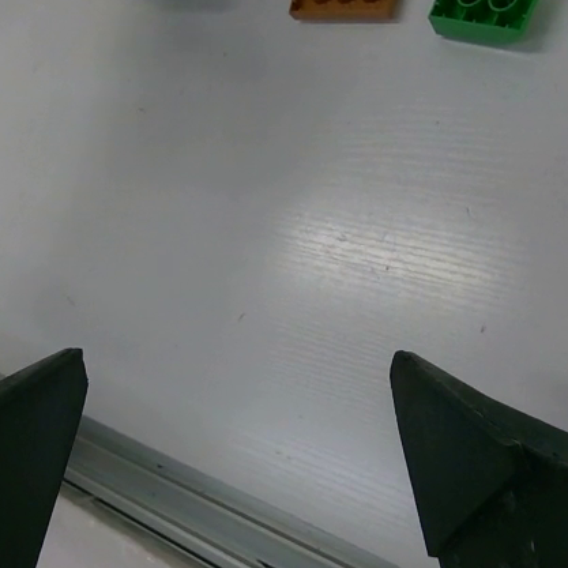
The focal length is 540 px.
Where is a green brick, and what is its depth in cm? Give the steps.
Pixel: (482, 6)
Opposite edges: (433, 7), (534, 7)
Size in the image = 534 - 433 = 101 px
True size ≈ 4.7 cm
Distance = focal length * true size / size in the image = 540 * 4.7 / 101 = 25.1 cm
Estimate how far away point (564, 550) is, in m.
0.065
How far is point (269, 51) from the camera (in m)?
0.344
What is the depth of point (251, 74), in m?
0.350
